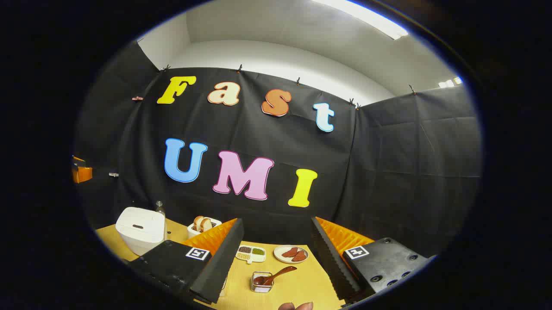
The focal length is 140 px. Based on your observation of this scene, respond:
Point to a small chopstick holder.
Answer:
(261, 283)

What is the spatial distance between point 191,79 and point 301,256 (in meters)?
1.61

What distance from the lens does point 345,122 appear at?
3.539 ft

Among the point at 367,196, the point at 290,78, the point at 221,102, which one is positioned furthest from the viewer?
the point at 290,78

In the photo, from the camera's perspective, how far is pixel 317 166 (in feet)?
3.10

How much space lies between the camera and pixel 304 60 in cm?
115.9

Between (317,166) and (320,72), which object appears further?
(320,72)

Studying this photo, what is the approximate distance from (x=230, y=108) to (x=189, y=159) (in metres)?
0.50

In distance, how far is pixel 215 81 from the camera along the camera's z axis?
86.7 centimetres

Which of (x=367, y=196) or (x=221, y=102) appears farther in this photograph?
(x=221, y=102)

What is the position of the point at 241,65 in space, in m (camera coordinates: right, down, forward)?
(-0.311, -0.942, 0.933)

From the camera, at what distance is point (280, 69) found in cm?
105.2

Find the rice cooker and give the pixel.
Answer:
(139, 228)

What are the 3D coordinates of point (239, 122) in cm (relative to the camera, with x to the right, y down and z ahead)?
(-25.1, -27.0, 88.3)

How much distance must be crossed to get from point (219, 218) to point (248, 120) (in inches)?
30.68

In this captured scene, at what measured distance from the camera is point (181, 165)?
773mm

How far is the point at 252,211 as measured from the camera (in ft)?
2.70

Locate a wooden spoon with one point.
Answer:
(277, 274)

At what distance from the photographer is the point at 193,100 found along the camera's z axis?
810mm

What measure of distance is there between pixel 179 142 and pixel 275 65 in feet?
3.75
